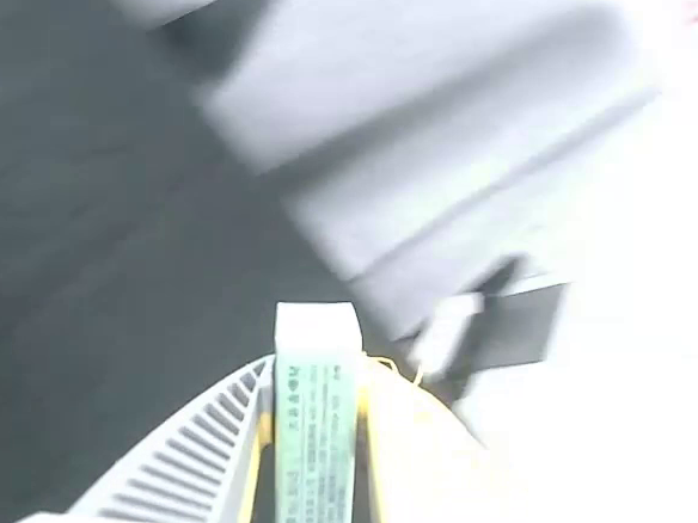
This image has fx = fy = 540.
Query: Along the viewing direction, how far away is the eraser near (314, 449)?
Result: It's 11.7 cm away.
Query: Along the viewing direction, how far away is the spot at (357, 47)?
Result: It's 43.6 cm away.
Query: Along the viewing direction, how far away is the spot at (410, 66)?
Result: It's 44.0 cm away.
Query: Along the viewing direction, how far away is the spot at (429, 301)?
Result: It's 63.3 cm away.
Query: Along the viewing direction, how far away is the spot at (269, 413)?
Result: It's 11.8 cm away.
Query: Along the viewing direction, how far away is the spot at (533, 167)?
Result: It's 49.5 cm away.
